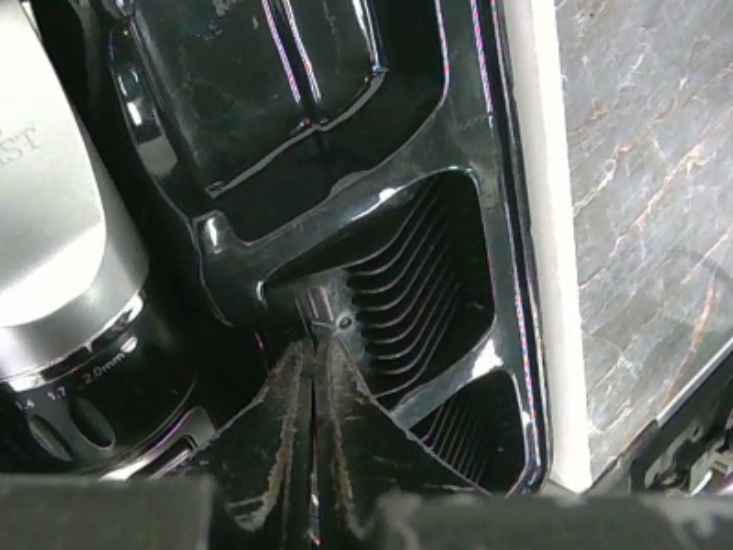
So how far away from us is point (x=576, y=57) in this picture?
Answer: 24.5 cm.
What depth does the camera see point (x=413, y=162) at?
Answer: 13.8 cm.
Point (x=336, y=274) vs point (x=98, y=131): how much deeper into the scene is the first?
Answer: 2.9 cm.
